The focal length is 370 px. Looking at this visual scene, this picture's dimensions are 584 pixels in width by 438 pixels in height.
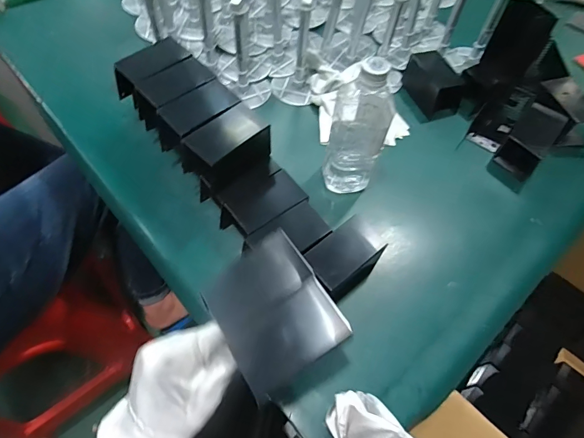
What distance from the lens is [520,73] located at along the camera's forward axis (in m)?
0.617

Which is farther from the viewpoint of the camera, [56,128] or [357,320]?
[56,128]

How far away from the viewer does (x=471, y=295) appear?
0.460 meters

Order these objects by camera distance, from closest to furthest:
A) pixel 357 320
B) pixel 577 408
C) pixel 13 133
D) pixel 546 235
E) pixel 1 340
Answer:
pixel 357 320
pixel 546 235
pixel 1 340
pixel 577 408
pixel 13 133

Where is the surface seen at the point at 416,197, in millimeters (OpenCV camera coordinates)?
(186, -32, 548)

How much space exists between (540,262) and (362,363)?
0.937ft

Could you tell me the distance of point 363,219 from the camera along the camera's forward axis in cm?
51.8

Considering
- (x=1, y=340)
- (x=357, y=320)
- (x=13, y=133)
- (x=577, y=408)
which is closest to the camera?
(x=357, y=320)

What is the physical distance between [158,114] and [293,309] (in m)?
0.290

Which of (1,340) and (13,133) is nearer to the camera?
(1,340)

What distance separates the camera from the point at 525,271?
1.578ft

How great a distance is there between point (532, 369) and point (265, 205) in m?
0.645

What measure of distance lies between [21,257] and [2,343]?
0.144 m

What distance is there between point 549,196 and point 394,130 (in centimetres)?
24.9

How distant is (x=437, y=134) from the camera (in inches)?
24.13

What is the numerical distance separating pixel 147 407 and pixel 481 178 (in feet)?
1.748

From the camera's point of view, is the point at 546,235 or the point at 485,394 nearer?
the point at 546,235

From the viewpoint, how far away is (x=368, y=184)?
555 millimetres

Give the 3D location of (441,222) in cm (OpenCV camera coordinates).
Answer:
(21.2, 0.5, 52.4)

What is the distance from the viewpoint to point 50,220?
24.52 inches

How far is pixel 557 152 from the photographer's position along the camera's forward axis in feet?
1.994

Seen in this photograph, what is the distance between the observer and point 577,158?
601 mm

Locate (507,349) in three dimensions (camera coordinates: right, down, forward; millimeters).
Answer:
(433, 261, 739)
